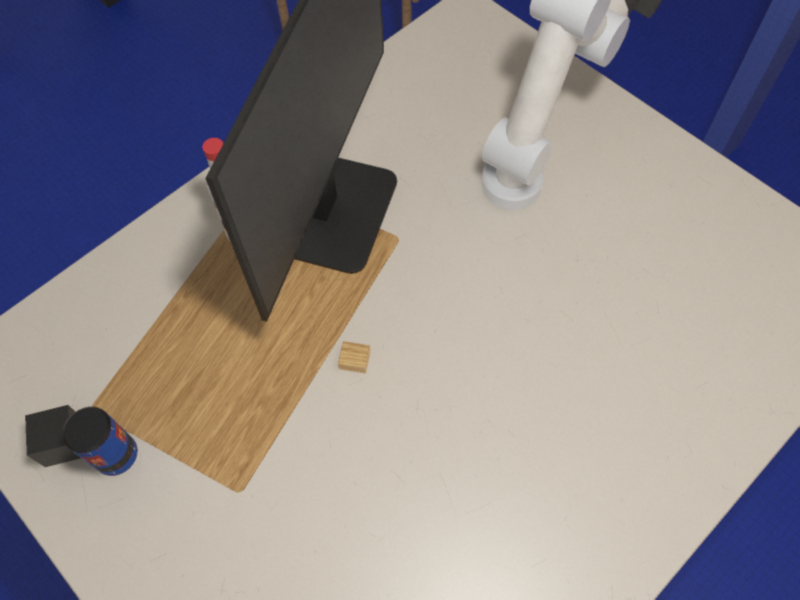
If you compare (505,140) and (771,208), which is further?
(771,208)

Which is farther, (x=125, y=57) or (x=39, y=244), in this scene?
(x=125, y=57)

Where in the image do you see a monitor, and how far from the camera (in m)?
(303, 152), 1.101 m

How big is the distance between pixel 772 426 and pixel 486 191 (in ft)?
1.91

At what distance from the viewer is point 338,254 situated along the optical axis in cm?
131.0

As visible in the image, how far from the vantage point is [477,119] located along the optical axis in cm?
145.5

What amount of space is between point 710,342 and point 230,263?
31.07 inches

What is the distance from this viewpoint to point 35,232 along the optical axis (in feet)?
7.77

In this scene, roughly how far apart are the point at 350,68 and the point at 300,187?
0.23 meters

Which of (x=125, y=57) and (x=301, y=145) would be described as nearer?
(x=301, y=145)

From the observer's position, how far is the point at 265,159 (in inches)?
38.15

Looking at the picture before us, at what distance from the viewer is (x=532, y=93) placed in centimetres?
119.4

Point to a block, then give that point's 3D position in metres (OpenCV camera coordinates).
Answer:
(48, 436), at (-0.502, 0.195, 1.120)

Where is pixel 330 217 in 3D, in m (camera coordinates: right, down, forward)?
(-0.119, -0.142, 1.345)

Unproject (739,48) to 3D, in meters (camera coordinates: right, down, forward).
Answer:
(1.152, -0.853, 2.658)

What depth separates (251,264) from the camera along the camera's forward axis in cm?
101.6

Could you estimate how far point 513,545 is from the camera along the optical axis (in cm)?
109.5

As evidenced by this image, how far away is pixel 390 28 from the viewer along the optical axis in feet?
8.98

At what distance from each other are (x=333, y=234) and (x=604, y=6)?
550mm
